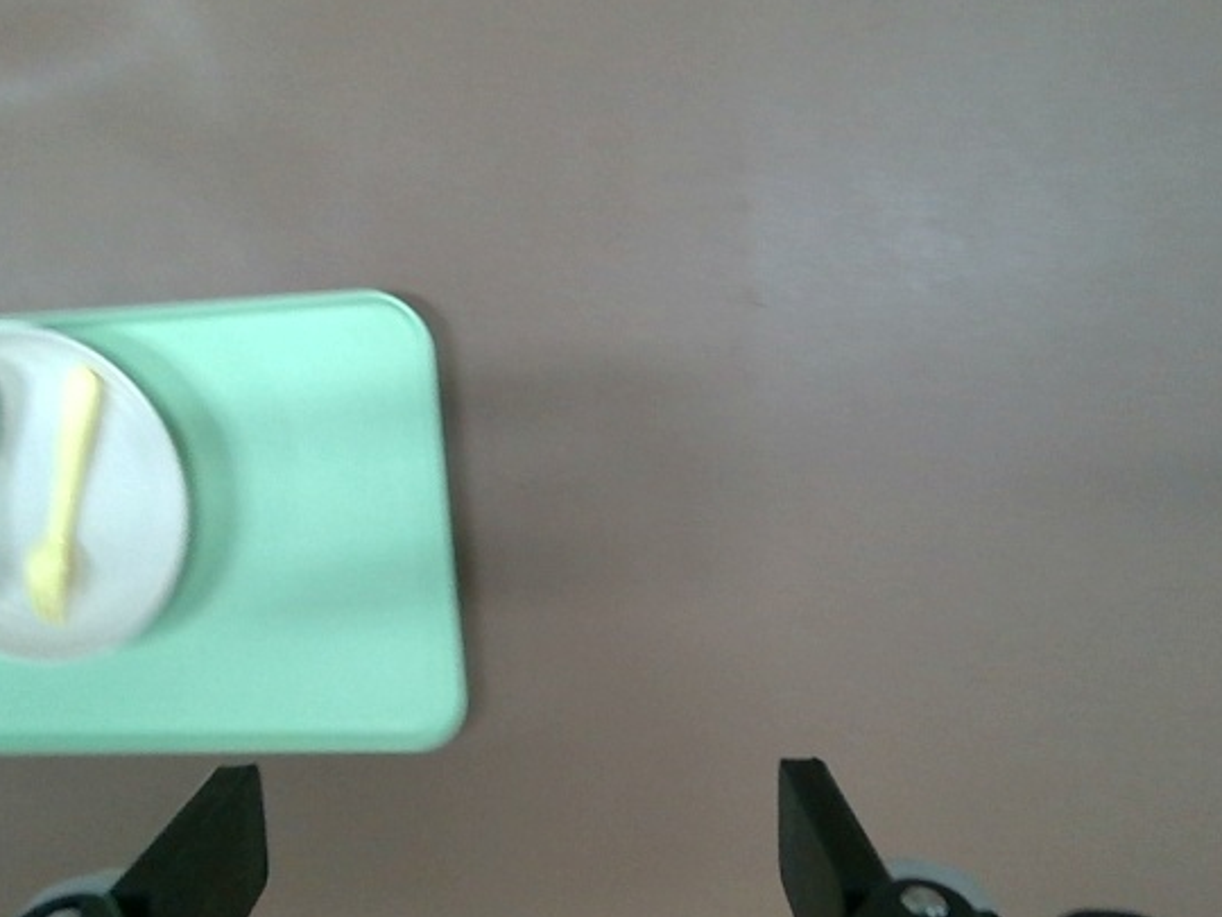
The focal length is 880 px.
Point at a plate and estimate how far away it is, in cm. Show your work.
Location: (141, 503)
Edge pixels: (24, 329), (24, 657)
Apparent span = 657 - 329 = 328 px
Real span ≈ 19.4 cm
Depth = focal length · real span / apparent span = 880 · 19.4 / 328 = 52.0 cm
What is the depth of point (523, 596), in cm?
49.9
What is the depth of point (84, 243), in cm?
49.7
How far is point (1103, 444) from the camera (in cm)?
45.1
